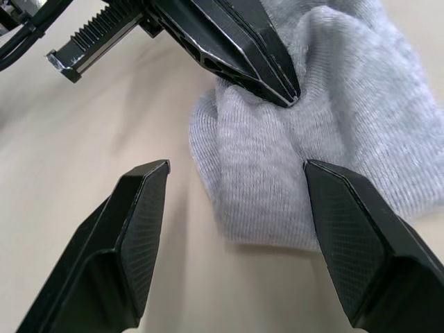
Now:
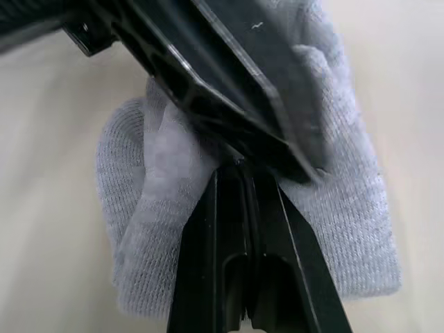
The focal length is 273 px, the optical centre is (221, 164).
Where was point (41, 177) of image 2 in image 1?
hidden
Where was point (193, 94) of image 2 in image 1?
moved
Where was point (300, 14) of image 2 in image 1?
out of view
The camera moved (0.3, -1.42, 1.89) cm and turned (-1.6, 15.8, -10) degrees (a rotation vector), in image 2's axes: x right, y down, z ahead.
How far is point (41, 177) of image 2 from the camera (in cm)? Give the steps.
In image 1: hidden, so can't triangulate
Estimated depth ~ 11.8 cm
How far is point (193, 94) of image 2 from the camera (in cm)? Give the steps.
In image 1: it moved, so can't triangulate
Estimated depth ~ 6.8 cm
